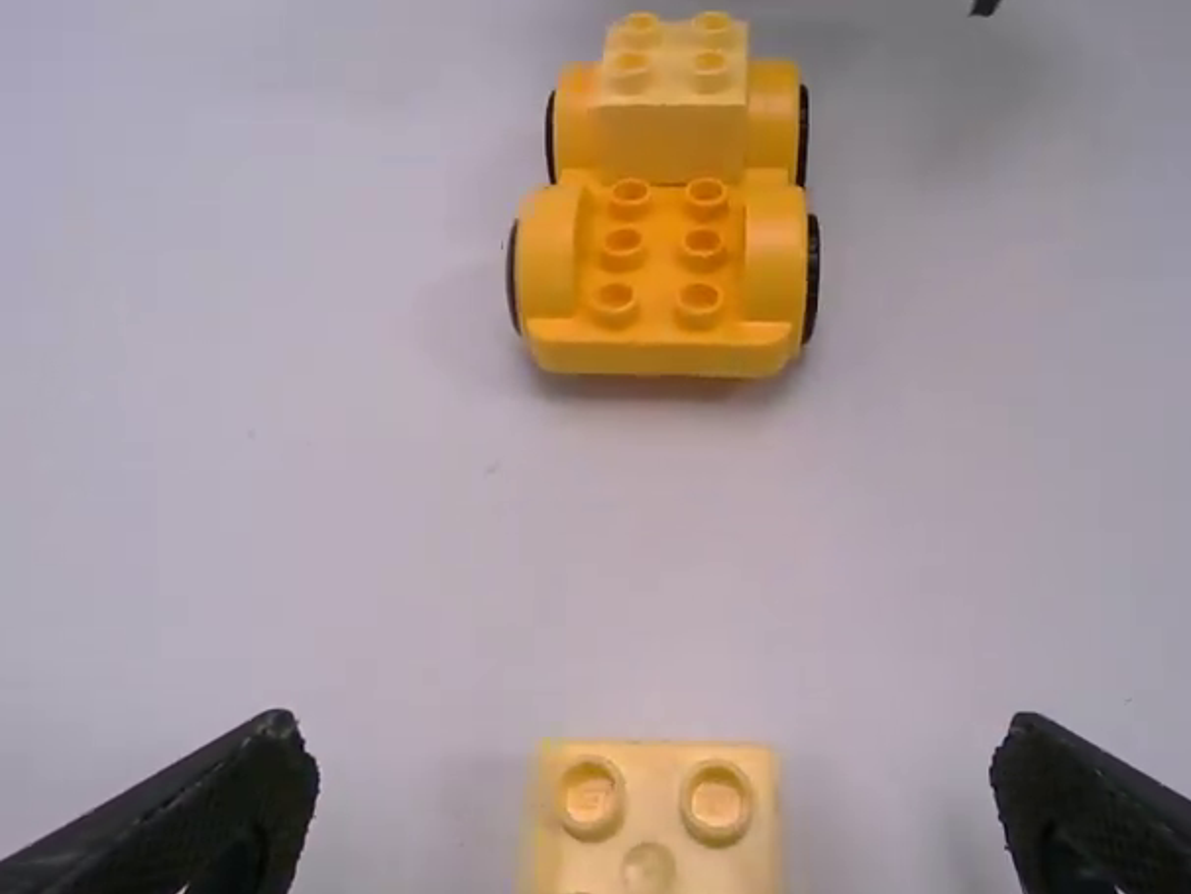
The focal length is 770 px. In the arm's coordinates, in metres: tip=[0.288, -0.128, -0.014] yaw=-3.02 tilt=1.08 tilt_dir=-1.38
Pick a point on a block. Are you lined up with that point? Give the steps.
Block: at (659, 863)
Going straight down, the gripper lands at: (656, 771)
Error right in the picture ≈ 0.000 m
Error up in the picture ≈ -0.011 m
Picture right, in the arm's axes = (cos(yaw), sin(yaw)) = (cos(-3.02), sin(-3.02)) = (-0.993, -0.121)
Picture up, in the arm's axes = (-sin(yaw), cos(yaw)) = (0.121, -0.993)
Move = error right × picture right + error up × picture up = 0.000 × (-0.993, -0.121) + (-0.011) × (0.121, -0.993) = (-0.001, 0.011) m
New position = tip + move = (0.288, -0.128) + (-0.001, 0.011) = (0.287, -0.117) m
Length of the move = √((-0.001)² + 0.011²) = 0.011 m
Lined up (within 0.02 m)? 0.011 < 0.02, so yes
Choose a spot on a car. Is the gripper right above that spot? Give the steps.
Car: at (667, 333)
Going straight down, the gripper lands at: (656, 771)
Error right in the picture ≈ 0.003 m
Error up in the picture ≈ 0.079 m
Picture right, in the arm's axes = (cos(yaw), sin(yaw)) = (cos(-3.02), sin(-3.02)) = (-0.993, -0.121)
Picture up, in the arm's axes = (-sin(yaw), cos(yaw)) = (0.121, -0.993)
Move = error right × picture right + error up × picture up = 0.003 × (-0.993, -0.121) + 0.079 × (0.121, -0.993) = (0.007, -0.079) m
New position = tip + move = (0.288, -0.128) + (0.007, -0.079) = (0.295, -0.207) m
Length of the move = √(0.007² + (-0.079)²) = 0.079 m
Lined up (within 0.02 m)? 0.079 ≥ 0.02, so no
